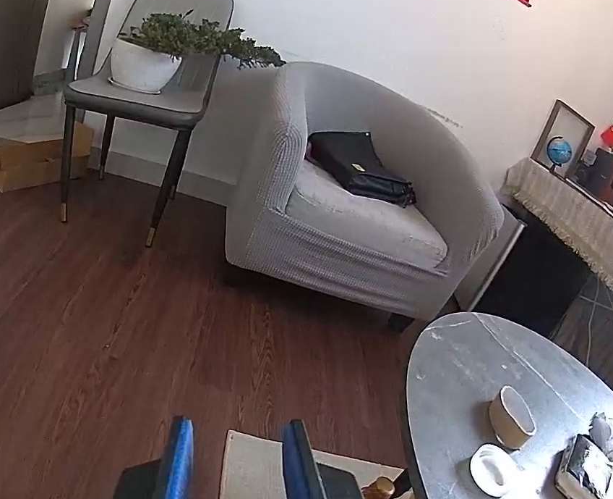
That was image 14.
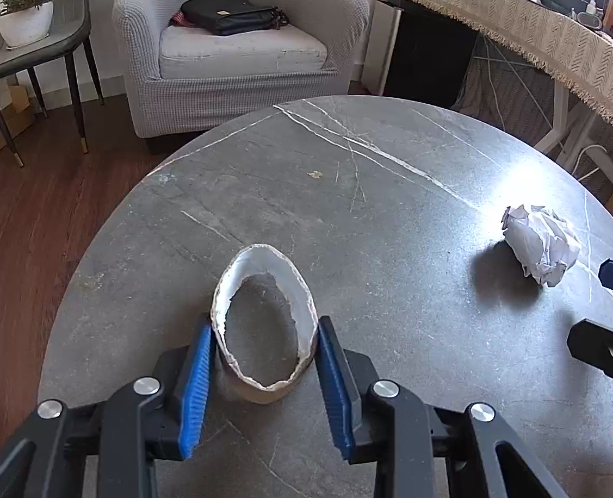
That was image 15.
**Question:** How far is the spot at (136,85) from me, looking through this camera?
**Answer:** 73.1 cm from the camera.

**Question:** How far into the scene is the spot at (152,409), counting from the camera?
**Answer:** Approximately 6.8 cm.

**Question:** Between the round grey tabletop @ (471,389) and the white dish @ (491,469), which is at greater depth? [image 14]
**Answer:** Looks like the round grey tabletop.

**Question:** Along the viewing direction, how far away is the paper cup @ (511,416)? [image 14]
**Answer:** It's about 31.0 cm away.

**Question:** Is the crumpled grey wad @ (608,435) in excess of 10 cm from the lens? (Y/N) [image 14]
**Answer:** Y.

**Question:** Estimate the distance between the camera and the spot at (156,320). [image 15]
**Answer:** Maybe 12.8 cm.

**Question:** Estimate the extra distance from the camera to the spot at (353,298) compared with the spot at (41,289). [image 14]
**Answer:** 31.1 cm, approximately.

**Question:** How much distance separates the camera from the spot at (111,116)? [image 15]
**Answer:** About 113.5 cm.

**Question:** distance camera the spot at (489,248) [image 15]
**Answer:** It's about 18.5 cm away.

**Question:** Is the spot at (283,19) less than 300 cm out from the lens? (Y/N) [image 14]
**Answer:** Y.

